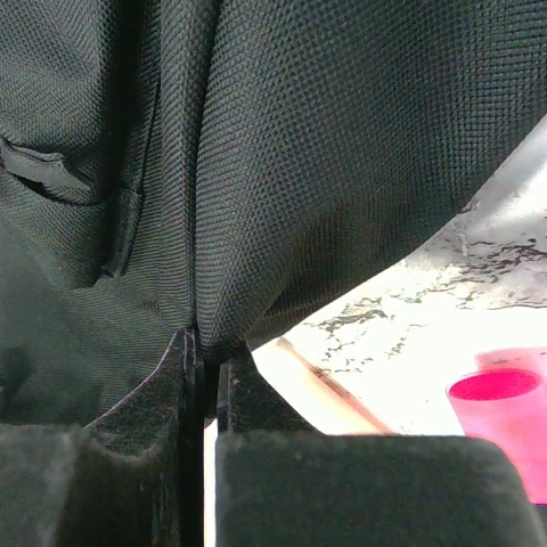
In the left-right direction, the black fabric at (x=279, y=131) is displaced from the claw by 1.4 cm to the right.
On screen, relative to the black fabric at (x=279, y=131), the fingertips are lower.
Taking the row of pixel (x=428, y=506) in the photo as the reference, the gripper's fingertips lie above it.
